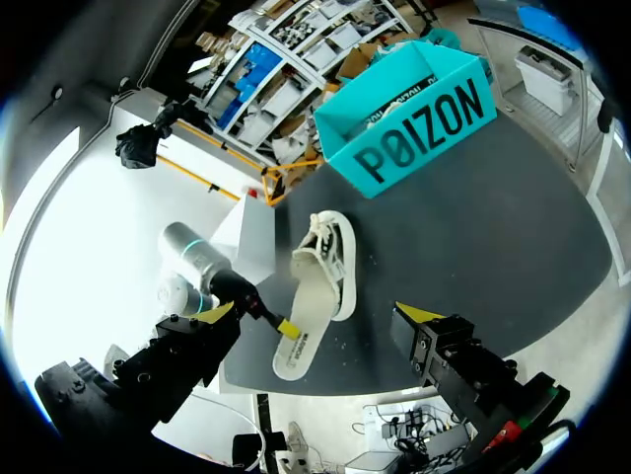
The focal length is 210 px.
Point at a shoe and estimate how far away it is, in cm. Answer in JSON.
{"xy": [333, 252], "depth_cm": 41.9}
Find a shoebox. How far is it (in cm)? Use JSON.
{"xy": [424, 128], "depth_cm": 32.5}
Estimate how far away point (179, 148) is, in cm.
182.9
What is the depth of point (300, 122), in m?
2.285
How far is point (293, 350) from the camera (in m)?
0.323
